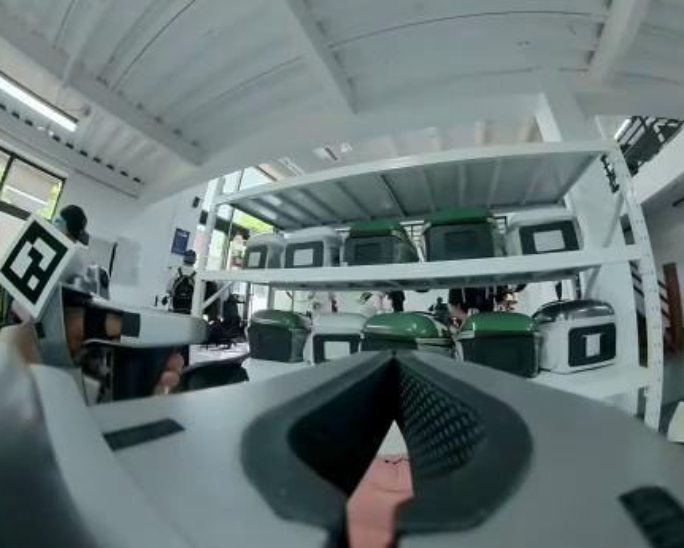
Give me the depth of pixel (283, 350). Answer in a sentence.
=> The depth is 120 cm.
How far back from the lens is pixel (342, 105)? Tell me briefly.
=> Approximately 157 cm.
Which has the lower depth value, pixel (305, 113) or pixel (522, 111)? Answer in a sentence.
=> Pixel (522, 111) is closest.
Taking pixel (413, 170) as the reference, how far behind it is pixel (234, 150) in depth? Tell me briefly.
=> 144 cm, approximately.
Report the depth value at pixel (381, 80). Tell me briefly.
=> Approximately 145 cm.
